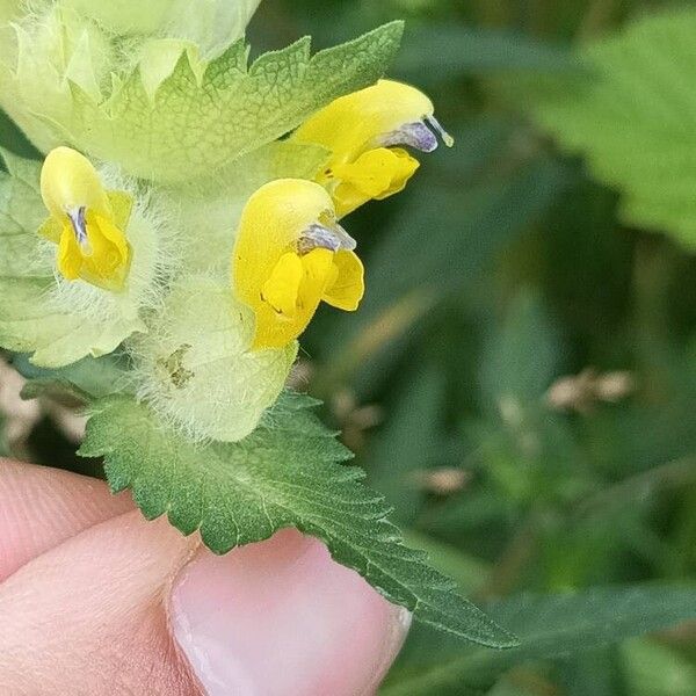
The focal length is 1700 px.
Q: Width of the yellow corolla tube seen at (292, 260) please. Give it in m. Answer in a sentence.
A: A gripper closing on the yellow corolla tube seen at (292, 260) needs an opening of about 0.008 m.
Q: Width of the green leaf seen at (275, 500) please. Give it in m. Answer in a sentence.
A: A gripper closing on the green leaf seen at (275, 500) needs an opening of about 0.011 m.
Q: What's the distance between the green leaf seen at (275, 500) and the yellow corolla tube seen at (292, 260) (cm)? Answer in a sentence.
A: The direct distance between the green leaf seen at (275, 500) and the yellow corolla tube seen at (292, 260) works out to 1.5 cm.
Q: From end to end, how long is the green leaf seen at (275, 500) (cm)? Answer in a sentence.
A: Measured end to end, the green leaf seen at (275, 500) is approximately 2.9 cm.
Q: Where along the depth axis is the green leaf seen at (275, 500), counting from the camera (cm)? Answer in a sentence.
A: From the lens, the green leaf seen at (275, 500) is about 10.4 cm away.
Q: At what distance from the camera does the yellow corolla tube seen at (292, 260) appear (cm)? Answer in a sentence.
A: Along the camera's viewing axis, the yellow corolla tube seen at (292, 260) is 10.4 cm out.
